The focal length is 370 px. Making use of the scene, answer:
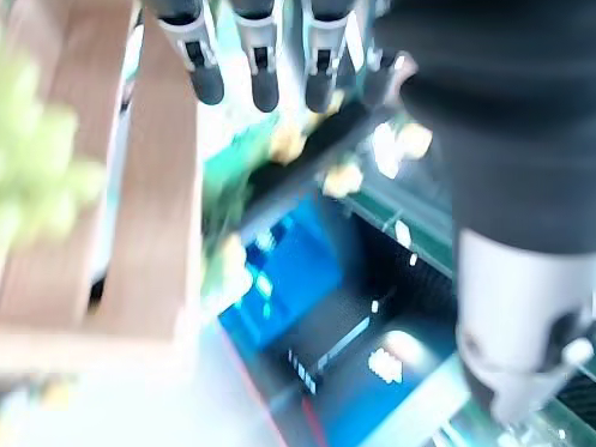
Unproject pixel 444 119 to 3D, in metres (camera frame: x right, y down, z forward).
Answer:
(0.032, -0.023, 0.080)

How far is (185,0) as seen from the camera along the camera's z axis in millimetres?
84

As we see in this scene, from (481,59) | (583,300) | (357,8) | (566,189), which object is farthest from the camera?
(357,8)

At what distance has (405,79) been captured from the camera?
84 millimetres

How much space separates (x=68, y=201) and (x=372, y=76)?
161mm

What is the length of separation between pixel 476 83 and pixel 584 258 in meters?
0.080

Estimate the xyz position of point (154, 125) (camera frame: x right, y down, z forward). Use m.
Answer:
(-0.095, -0.065, 0.250)

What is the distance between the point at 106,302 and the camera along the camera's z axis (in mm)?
205

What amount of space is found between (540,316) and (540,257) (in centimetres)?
3.7

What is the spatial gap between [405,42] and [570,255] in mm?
93

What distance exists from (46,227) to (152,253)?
0.054m

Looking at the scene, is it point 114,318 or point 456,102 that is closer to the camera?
point 456,102

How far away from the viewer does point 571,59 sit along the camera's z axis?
0.061 m

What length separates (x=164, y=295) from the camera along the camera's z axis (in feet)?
0.674

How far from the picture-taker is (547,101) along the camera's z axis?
74 mm

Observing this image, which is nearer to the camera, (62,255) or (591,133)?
(591,133)

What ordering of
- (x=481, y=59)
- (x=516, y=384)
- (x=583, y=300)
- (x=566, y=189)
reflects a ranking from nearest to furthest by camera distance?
1. (x=481, y=59)
2. (x=566, y=189)
3. (x=583, y=300)
4. (x=516, y=384)

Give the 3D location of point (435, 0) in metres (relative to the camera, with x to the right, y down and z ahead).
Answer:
(0.022, -0.036, 0.060)

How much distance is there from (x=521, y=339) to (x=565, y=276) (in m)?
0.045

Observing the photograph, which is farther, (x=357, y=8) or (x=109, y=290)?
(x=357, y=8)

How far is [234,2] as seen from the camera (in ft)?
0.284

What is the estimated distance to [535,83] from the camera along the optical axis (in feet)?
0.236

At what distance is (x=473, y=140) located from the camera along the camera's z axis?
0.288ft
